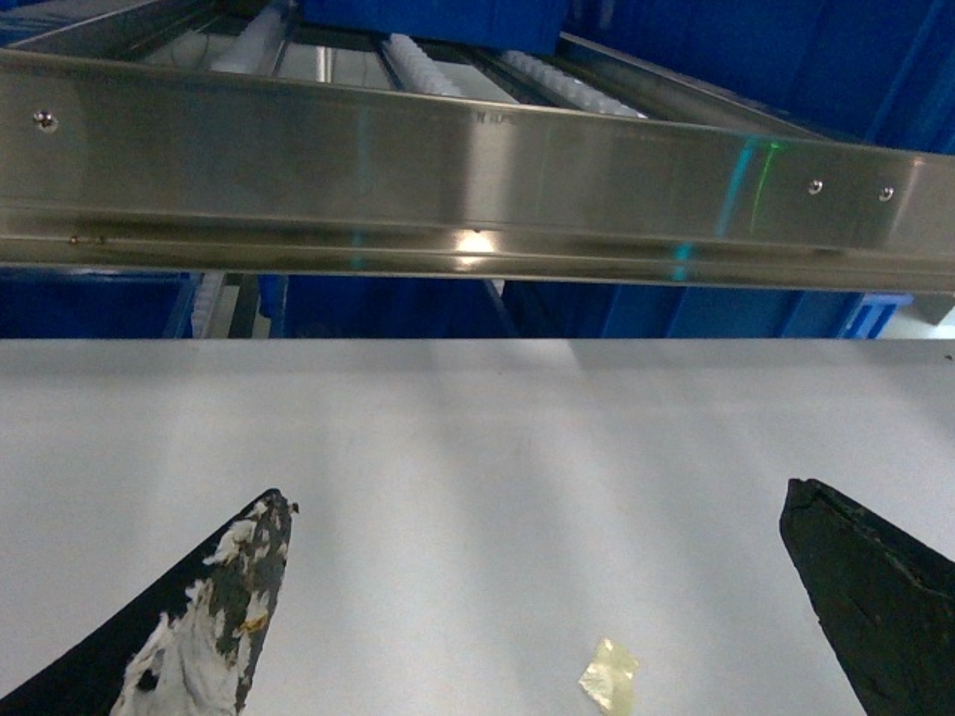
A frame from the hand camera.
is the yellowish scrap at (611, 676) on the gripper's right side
Yes.
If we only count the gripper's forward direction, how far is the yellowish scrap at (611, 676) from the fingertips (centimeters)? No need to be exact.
10 cm.
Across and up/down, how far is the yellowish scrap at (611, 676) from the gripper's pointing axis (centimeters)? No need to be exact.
Right 5 cm; down 19 cm.
